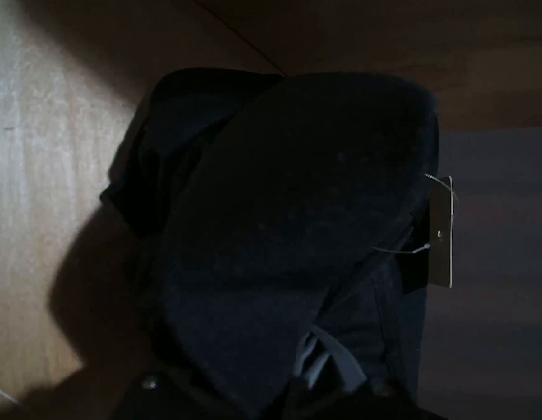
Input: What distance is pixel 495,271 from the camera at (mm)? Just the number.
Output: 676
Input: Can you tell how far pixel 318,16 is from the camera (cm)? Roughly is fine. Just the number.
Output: 14
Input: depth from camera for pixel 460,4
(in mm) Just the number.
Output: 116
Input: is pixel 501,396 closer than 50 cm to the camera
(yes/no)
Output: no
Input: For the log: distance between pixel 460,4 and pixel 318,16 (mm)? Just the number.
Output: 62
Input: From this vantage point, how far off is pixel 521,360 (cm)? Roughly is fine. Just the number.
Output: 64
